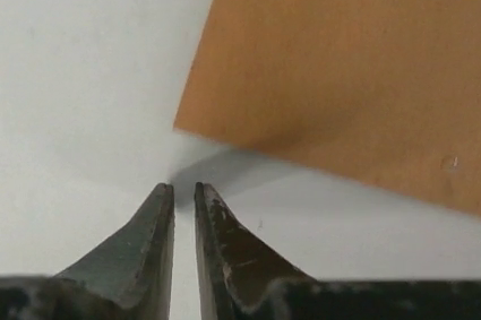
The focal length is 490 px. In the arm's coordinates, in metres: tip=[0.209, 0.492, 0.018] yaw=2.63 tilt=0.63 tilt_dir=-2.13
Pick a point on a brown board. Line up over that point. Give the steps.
Brown board: at (437, 33)
Going straight down, the gripper lands at: (183, 192)
Error right in the image ≈ 0.072 m
Error up in the image ≈ 0.048 m
Image right, in the arm's axes = (cos(yaw), sin(yaw)) = (cos(2.63), sin(2.63)) = (-0.872, 0.490)
Image up, in the arm's axes = (-sin(yaw), cos(yaw)) = (-0.490, -0.872)
Move = error right × image right + error up × image up = 0.072 × (-0.872, 0.490) + 0.048 × (-0.490, -0.872) = (-0.086, -0.007) m
Goal = tip + move = (0.209, 0.492) + (-0.086, -0.007) = (0.123, 0.485) m
Distance to move = √((-0.086)² + (-0.007)²) = 0.086 m
Lined up before moving (within 0.02 m)? 0.086 ≥ 0.02, so no
